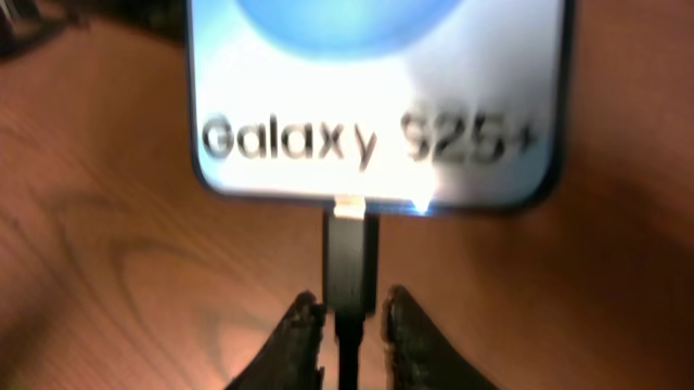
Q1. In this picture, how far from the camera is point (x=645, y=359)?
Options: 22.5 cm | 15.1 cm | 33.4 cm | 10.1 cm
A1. 22.5 cm

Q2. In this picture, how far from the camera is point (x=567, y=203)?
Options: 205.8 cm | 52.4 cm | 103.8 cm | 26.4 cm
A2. 26.4 cm

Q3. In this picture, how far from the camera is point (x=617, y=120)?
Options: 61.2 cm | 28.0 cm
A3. 28.0 cm

